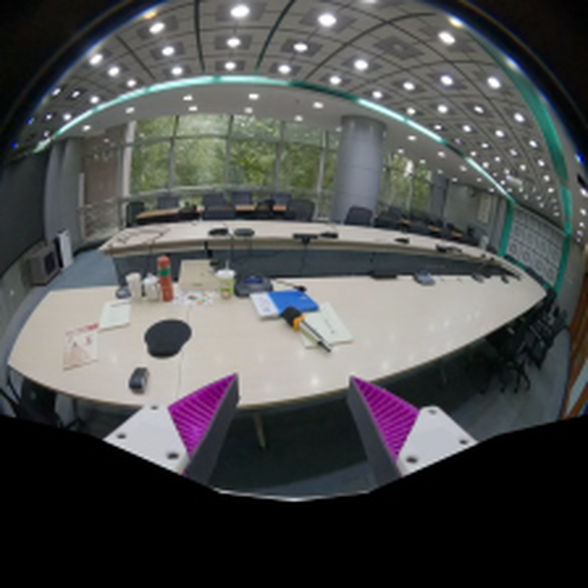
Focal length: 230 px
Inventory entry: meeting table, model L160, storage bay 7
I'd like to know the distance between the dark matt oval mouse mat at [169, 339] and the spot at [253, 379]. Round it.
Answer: 15 inches
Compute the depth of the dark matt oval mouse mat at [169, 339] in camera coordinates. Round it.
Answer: 31 inches
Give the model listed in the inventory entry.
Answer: L160
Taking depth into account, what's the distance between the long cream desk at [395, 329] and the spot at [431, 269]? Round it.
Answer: 132 inches
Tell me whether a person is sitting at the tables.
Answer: No, nobody is visible.
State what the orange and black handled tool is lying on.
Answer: It is lying on pale papers or a booklet on the near table.
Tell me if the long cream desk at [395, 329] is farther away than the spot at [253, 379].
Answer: yes
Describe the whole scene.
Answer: A wide fisheye view shows a large meeting room with long pale tables, dark chairs and many round ceiling lights. Papers, a blue folder, a red bottle-like object and a dark round mat are among the things on the near table. Trees show through big windows at the back, and two gripper fingers with purple ridged pads are at the bottom.
